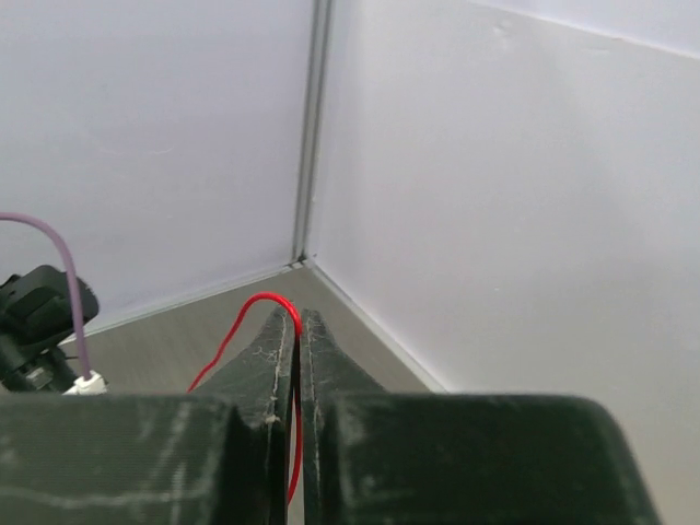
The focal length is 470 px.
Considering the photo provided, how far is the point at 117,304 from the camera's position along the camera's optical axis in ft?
3.01

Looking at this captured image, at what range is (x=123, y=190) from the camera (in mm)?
797

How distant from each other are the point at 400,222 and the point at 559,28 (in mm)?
383

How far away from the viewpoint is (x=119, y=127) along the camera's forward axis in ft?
2.42

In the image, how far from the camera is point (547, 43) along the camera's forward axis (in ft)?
1.88

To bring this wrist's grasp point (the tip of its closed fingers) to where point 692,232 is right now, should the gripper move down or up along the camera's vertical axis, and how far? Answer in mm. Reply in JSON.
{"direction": "up", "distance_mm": 48}

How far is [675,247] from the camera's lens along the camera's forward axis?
1.724ft

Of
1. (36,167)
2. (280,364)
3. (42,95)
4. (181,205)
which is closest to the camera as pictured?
(280,364)

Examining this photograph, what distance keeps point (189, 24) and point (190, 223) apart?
1.196 feet

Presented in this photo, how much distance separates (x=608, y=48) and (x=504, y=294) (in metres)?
0.34

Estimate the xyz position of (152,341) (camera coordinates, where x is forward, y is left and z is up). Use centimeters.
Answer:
(83.8, 36.4, -14.6)

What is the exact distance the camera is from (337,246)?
1.03 metres

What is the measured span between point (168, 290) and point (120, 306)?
102 mm

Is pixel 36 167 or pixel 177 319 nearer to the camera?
pixel 36 167

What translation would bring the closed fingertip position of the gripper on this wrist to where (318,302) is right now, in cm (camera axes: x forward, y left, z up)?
(85.1, 5.1, -6.7)

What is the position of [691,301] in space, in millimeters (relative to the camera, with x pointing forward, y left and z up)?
(527, -357, -41)

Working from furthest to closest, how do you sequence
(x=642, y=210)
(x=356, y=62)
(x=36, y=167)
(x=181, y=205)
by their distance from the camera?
(x=181, y=205) → (x=356, y=62) → (x=36, y=167) → (x=642, y=210)

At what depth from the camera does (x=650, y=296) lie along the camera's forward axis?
1.828 feet

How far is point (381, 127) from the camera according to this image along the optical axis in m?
0.82

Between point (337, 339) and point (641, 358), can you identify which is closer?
point (641, 358)

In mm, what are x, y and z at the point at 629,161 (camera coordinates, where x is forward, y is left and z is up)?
(537, -300, 109)

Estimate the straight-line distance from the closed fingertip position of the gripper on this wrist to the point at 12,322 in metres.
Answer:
0.40

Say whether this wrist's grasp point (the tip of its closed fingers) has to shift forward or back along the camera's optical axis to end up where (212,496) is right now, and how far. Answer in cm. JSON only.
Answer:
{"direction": "back", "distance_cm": 11.5}

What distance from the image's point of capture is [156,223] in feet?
2.86

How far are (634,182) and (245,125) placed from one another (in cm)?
63.1

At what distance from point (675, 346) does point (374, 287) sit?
1.690ft
